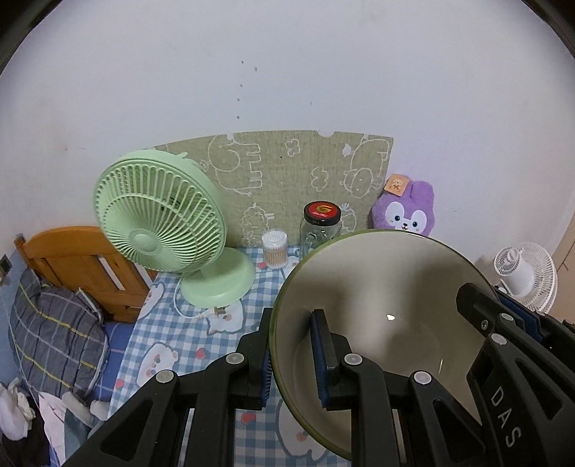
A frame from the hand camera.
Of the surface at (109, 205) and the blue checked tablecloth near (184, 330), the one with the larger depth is the blue checked tablecloth near (184, 330).
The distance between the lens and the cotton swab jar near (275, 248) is 0.468 metres.
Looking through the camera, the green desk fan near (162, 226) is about 0.248 metres away.
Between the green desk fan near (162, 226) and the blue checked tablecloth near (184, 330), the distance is 0.233 metres.
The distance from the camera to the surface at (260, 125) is 0.393 metres.
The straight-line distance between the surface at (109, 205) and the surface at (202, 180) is 0.130 metres.
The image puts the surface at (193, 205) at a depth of 0.252 metres.
